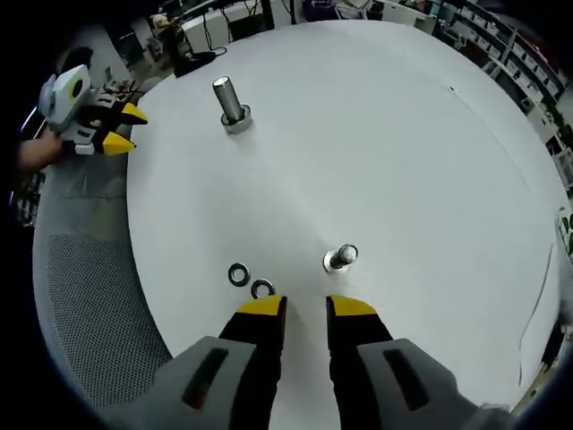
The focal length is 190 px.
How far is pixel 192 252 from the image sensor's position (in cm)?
15.4

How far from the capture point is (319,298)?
0.14 m

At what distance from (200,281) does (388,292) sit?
0.16 m

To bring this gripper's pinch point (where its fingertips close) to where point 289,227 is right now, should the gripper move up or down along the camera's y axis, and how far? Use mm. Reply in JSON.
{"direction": "up", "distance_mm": 45}

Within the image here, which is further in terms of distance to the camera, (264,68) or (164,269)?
(264,68)

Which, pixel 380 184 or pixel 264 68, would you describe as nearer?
pixel 380 184

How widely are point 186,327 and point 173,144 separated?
22.7 centimetres

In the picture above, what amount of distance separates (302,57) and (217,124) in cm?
21.0

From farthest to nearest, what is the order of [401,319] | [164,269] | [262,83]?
[262,83] > [164,269] > [401,319]

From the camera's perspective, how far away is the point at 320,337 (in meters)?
0.12

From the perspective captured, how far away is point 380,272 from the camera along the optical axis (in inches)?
5.38

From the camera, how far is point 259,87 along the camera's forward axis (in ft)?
0.75

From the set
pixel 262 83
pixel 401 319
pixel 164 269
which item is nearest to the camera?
pixel 401 319

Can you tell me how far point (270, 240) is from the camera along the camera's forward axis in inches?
6.01

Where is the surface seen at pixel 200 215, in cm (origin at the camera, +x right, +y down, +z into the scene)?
(-9.6, 0.1, 16.6)

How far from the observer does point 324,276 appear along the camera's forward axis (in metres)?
0.14

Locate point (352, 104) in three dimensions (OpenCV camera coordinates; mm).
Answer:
(67, -137, 201)

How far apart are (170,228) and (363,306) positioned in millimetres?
188

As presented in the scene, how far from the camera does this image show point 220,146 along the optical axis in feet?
0.63

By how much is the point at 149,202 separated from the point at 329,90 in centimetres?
27.4

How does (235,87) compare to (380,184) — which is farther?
(235,87)

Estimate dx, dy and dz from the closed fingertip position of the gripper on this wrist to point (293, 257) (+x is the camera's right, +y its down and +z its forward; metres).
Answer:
(-0.016, -0.021, 0.019)

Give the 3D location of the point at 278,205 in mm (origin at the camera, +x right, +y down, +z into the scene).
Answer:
(-17, -7, 162)

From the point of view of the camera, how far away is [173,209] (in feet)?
0.56

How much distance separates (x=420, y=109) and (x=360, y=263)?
0.751 feet

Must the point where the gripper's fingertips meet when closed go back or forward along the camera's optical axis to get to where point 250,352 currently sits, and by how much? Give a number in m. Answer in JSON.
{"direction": "back", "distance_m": 0.070}

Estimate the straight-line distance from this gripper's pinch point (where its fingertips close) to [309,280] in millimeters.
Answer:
13
